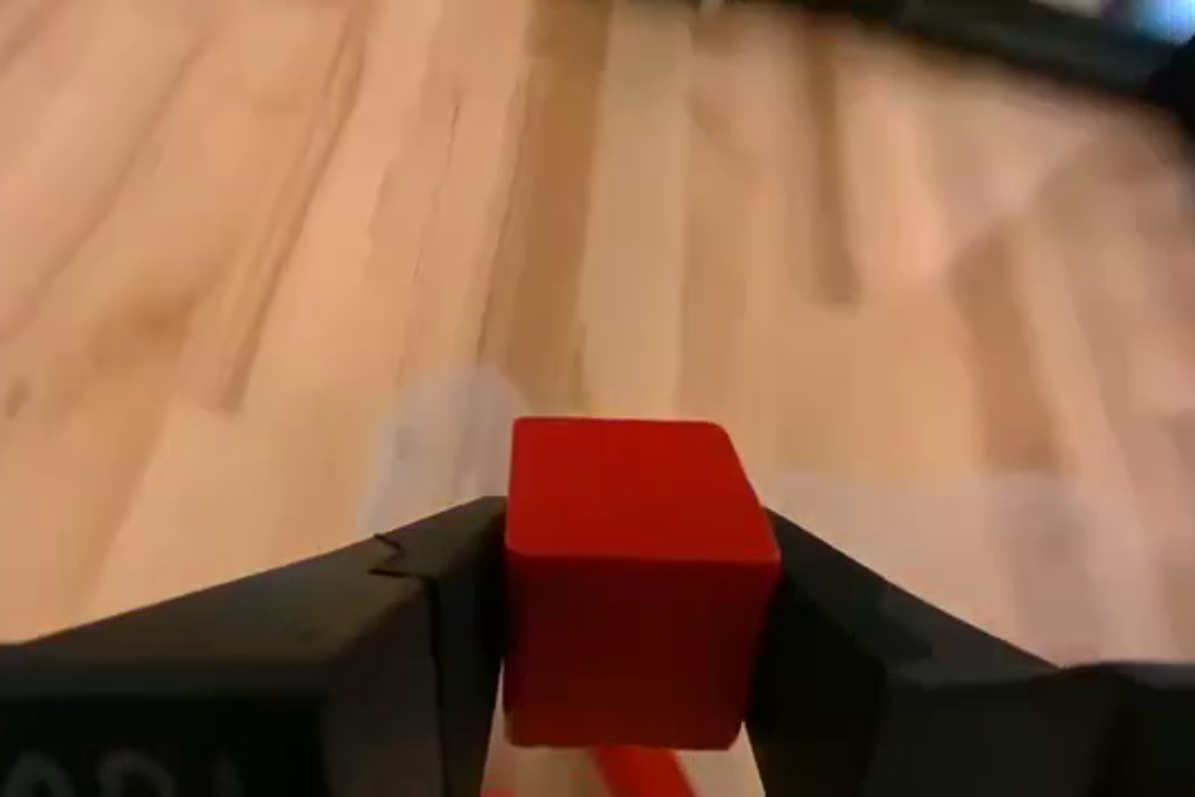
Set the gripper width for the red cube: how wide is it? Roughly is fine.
The red cube: about 3 centimetres.

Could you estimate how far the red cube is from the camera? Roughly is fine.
It's 8 centimetres away.

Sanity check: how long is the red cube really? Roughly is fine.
4 centimetres or so.

